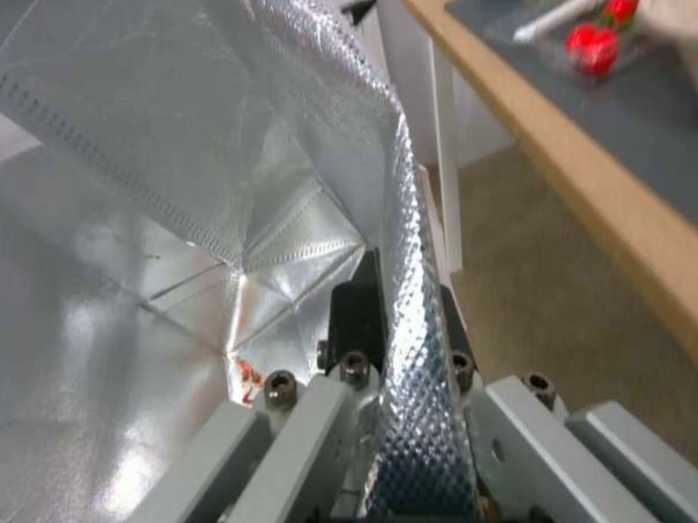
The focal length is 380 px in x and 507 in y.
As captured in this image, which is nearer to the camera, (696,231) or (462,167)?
(696,231)

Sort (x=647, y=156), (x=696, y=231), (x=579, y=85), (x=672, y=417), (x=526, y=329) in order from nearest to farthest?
(x=696, y=231)
(x=647, y=156)
(x=579, y=85)
(x=672, y=417)
(x=526, y=329)

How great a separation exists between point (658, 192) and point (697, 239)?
4.3 cm

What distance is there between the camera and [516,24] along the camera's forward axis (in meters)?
0.512

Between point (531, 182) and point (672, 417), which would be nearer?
point (672, 417)

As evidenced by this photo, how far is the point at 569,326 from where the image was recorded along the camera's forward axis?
1.038m

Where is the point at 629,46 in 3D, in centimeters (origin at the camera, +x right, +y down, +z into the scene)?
(29.1, -16.8, 38.5)

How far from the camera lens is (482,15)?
58.5cm

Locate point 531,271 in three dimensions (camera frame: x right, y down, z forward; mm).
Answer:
(579, 24, 1188)

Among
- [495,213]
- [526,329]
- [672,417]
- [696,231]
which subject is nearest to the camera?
[696,231]

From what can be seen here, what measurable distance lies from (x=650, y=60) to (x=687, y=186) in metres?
0.159

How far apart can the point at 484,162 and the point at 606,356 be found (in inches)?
31.67

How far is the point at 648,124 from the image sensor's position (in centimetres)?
31.7

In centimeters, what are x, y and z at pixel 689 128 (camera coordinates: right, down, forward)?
(27.5, -8.1, 29.9)

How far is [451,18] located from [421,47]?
32.65 inches

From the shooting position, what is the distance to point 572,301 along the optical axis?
107.7cm

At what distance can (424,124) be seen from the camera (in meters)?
1.598

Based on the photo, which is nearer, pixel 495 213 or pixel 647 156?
pixel 647 156

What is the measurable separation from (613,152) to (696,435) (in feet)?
2.601

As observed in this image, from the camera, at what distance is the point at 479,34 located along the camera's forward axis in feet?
1.797

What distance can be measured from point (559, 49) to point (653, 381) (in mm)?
771

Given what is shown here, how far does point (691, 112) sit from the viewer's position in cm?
30.9

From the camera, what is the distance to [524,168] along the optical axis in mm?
1472
